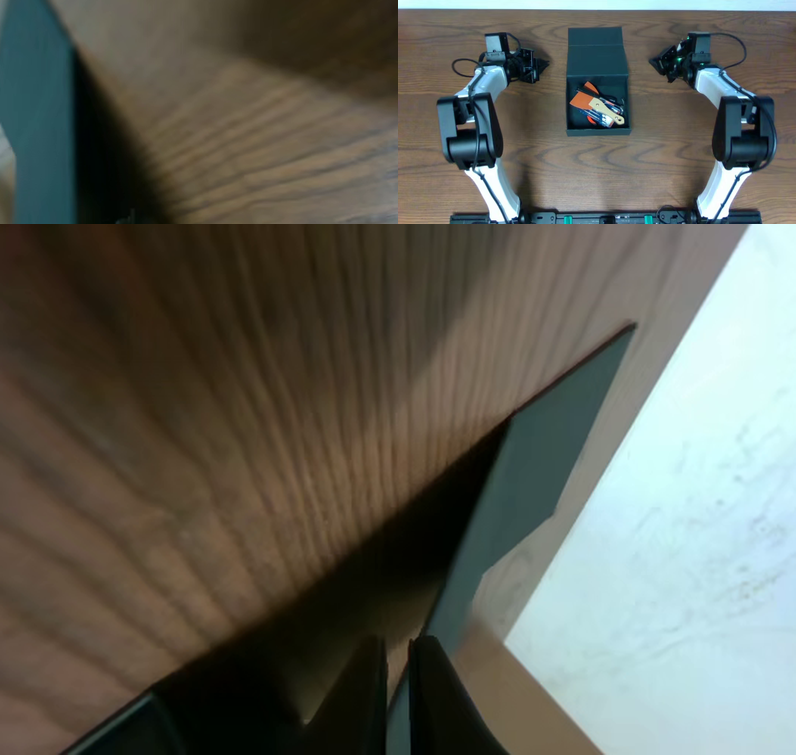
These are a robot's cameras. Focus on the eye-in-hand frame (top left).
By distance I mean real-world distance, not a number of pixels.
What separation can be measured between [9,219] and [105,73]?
38.0 centimetres

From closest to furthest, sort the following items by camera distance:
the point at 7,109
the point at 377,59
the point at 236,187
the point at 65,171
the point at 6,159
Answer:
the point at 377,59, the point at 236,187, the point at 65,171, the point at 7,109, the point at 6,159

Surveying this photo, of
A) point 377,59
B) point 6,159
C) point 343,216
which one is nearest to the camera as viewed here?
point 377,59

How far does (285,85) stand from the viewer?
0.12 m

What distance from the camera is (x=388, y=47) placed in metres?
0.10

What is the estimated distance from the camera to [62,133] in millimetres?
203

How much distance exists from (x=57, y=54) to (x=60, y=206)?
0.09 meters

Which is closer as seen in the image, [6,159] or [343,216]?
[343,216]

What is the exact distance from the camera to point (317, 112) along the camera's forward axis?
116 millimetres

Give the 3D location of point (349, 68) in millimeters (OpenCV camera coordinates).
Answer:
(40, -12, 106)

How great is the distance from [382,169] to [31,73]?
0.728ft

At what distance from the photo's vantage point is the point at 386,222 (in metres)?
0.11

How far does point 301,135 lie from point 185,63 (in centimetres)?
5.2

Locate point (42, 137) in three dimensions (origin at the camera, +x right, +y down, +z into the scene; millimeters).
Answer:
(-110, 18, 240)

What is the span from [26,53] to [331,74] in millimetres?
212

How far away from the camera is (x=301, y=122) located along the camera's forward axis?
12.1 centimetres

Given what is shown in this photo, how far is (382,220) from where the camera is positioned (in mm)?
114

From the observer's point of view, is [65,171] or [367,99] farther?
[65,171]

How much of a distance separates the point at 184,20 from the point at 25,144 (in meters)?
0.21

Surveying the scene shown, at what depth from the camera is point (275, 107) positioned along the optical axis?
4.93 inches

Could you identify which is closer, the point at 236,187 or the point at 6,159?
the point at 236,187

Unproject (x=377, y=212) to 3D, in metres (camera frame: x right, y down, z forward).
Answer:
(0.050, 0.029, 0.115)

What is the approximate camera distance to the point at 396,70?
0.10 meters
